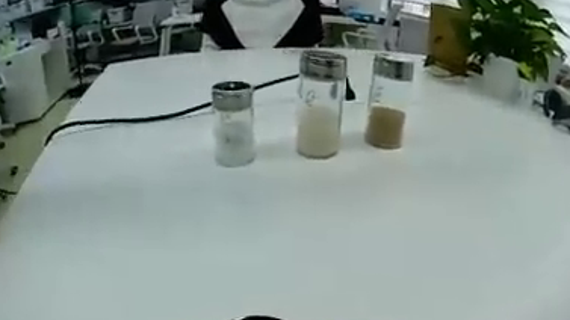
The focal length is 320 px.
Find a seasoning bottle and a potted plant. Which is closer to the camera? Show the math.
Seasoning bottle: pixel (321, 68), depth ≈ 31.7 cm
Potted plant: pixel (510, 35), depth ≈ 62.8 cm
Comparison: 31.7 < 62.8
Closer: seasoning bottle
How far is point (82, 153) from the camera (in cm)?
39.3
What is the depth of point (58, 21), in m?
3.630
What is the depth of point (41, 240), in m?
0.249
